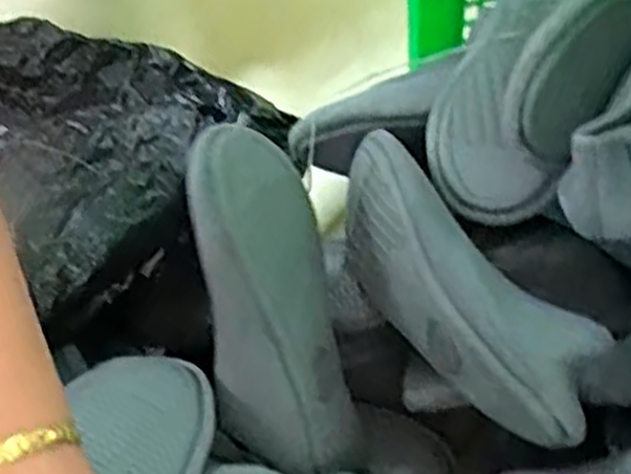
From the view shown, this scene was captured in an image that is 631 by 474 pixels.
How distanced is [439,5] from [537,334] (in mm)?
317

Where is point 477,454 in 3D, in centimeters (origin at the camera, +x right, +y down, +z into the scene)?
(11.3, 15.2, 56.8)

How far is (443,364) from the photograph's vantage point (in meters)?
0.469

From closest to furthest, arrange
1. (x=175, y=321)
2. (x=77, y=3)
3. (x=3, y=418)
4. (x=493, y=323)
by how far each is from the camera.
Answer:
(x=3, y=418) < (x=493, y=323) < (x=175, y=321) < (x=77, y=3)

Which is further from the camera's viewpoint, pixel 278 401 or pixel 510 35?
pixel 510 35

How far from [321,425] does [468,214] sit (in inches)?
6.18

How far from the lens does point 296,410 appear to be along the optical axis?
1.592 ft

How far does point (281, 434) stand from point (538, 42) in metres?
0.270

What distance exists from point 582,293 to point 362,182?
160mm

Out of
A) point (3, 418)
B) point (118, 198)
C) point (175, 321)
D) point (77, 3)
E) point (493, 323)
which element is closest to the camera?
point (3, 418)

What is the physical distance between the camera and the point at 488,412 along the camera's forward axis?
464mm

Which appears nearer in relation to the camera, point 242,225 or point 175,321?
point 242,225

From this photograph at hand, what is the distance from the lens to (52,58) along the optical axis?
2.248ft

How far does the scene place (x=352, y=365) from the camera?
57.0cm

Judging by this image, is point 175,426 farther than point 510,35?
No

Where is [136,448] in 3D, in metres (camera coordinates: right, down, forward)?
(-0.094, 0.112, 0.435)

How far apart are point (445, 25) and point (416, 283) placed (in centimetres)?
26.5

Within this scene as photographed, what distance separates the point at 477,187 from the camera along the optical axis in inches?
19.44

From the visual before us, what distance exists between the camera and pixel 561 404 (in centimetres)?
41.0

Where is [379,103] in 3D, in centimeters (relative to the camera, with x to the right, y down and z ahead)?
(4.5, -9.3, 56.9)

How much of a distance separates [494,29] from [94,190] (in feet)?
0.946

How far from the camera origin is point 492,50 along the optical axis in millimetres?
540

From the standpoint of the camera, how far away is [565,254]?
53.7 cm
